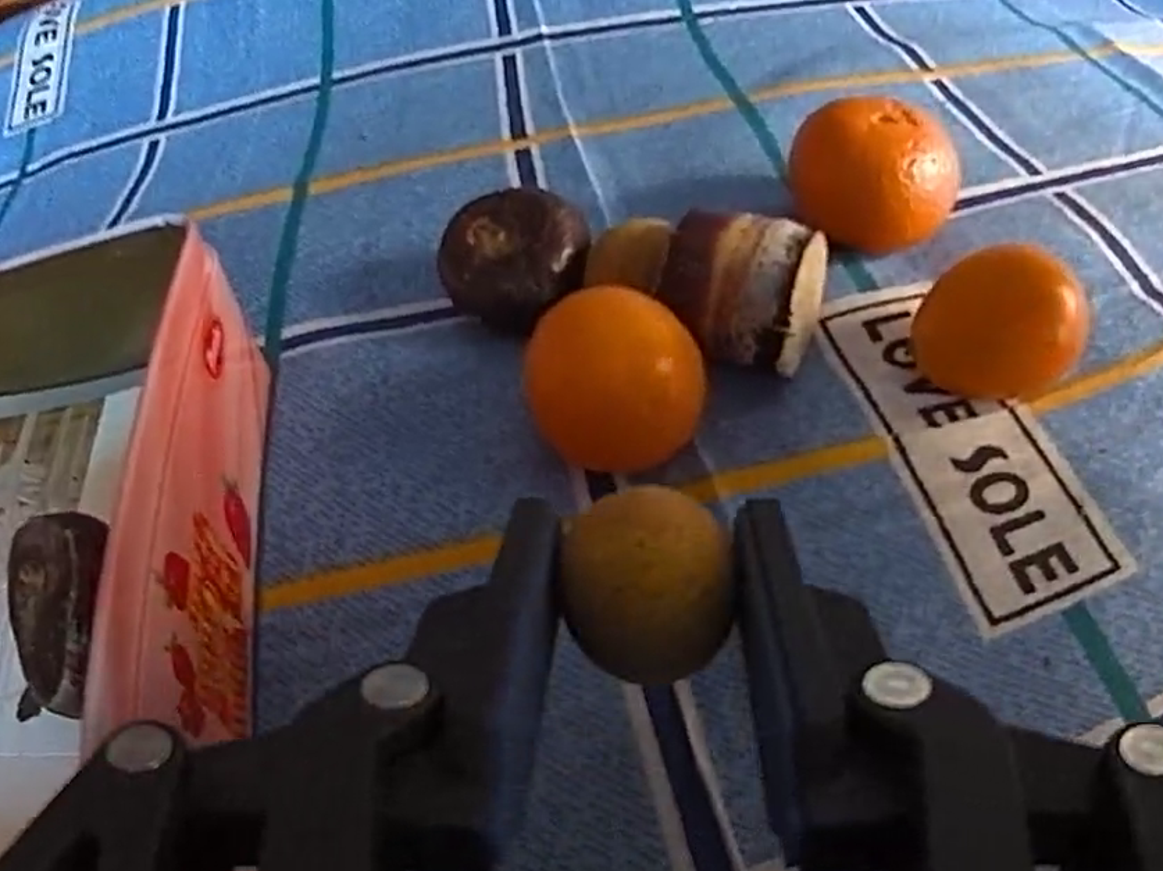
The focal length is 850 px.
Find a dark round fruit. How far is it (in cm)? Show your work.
Pixel: (510, 257)
Edge pixels: (455, 308), (566, 201)
Span in pixels = sqrt((566 - 455)**2 + (308 - 201)**2) = 154 px
Physical span ~ 3.8 cm
Depth = focal length * physical span / span in pixels = 850 * 3.8 / 154 = 21.0 cm
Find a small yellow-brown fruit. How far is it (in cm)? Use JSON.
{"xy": [645, 599], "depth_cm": 10.3}
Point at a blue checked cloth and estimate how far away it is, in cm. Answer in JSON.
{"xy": [1155, 679], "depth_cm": 12.4}
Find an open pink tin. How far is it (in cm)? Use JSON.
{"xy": [192, 473], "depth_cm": 14.2}
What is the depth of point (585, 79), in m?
0.318
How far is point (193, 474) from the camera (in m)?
0.143
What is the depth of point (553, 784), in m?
0.122
